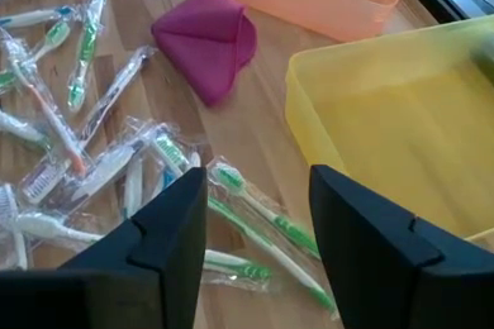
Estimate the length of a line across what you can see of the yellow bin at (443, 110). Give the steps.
Real size ≈ 19.3 cm
Edges: (437, 27), (477, 236)
Apparent size = √((477 - 437)² + (236 - 27)²) = 213 px
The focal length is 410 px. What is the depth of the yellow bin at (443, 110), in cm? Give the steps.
Distance = focal length · real size / apparent size = 410 · 19.3 / 213 = 37.2 cm
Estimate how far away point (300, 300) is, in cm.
29.0
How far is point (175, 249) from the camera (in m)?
0.064
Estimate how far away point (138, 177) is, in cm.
33.0
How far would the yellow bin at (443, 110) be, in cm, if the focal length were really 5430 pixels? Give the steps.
Distance = focal length · real size / apparent size = 5430 · 19.3 / 213 = 492.0 cm
